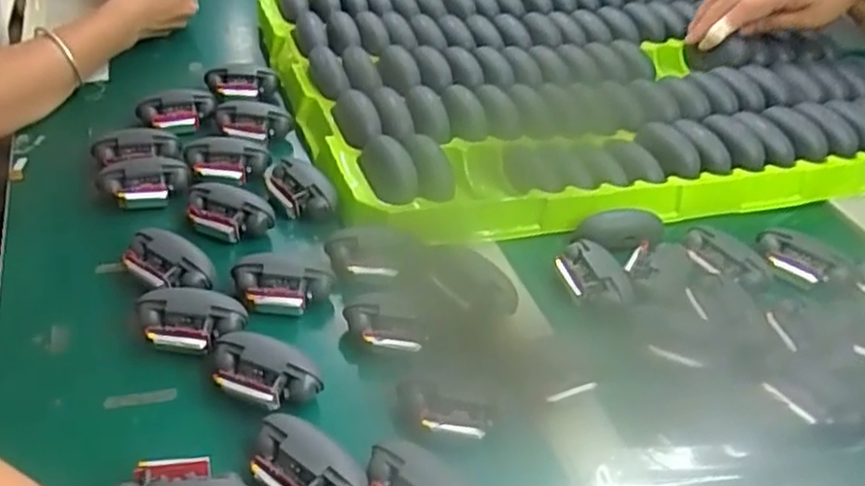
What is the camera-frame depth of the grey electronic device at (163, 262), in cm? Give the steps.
Edge pixels: (121, 261), (211, 262)
True size across the line of sight ≈ 5.7 cm
Apparent size = √((211 − 121)² + (262 − 261)²) = 90 px
Focal length ≈ 720 px
Distance from the camera = focal length × true size / apparent size = 720 × 5.7 / 90 = 45.6 cm
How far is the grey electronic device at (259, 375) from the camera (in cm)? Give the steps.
Edge pixels: (211, 351), (321, 390)
True size across the line of sight ≈ 6.5 cm
Apparent size = √((321 − 211)² + (390 − 351)²) = 117 px
Distance from the camera = focal length × true size / apparent size = 720 × 6.5 / 117 = 40.0 cm
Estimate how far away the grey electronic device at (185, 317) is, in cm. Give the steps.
Edge pixels: (137, 311), (245, 323)
True size across the line of sight ≈ 6.4 cm
Apparent size = √((245 − 137)² + (323 − 311)²) = 109 px
Distance from the camera = focal length × true size / apparent size = 720 × 6.4 / 109 = 42.3 cm
